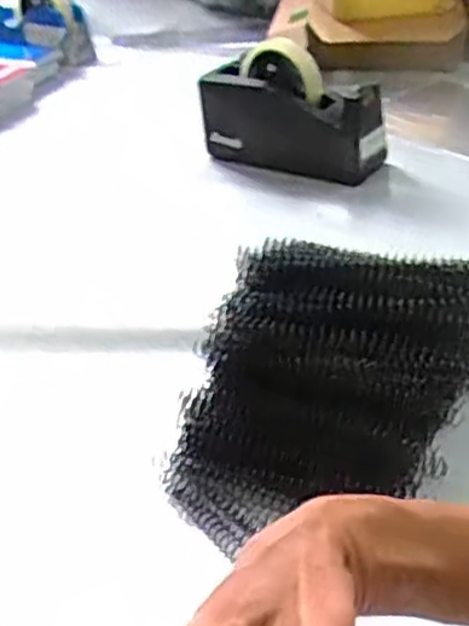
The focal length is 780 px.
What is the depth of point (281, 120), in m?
0.810
